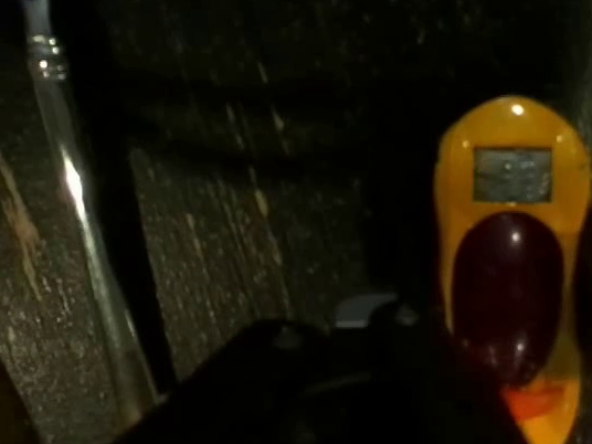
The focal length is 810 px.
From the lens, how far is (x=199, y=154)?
0.551 feet

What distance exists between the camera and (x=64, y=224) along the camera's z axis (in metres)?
0.174

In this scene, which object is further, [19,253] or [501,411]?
[19,253]

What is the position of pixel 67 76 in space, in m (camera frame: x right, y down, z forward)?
(-0.045, -0.029, 0.162)

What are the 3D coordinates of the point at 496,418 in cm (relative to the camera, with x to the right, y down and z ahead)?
(2.4, 2.3, 9.5)

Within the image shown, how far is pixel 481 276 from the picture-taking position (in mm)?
147

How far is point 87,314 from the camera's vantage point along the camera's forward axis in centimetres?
17.8

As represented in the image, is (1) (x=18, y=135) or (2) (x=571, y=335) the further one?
(1) (x=18, y=135)

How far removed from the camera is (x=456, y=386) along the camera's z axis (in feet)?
0.330

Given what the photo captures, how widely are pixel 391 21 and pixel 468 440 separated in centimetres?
9.3

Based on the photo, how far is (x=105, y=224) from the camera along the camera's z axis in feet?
0.567

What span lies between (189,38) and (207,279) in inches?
1.99

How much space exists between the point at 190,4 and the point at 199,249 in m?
0.050

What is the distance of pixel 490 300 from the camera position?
14.7 cm

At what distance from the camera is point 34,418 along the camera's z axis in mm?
186

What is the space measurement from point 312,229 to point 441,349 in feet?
0.194

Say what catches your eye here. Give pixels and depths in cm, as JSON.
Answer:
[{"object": "metal spoon", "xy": [69, 145], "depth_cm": 16.5}]

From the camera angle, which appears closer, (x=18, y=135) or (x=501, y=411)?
(x=501, y=411)
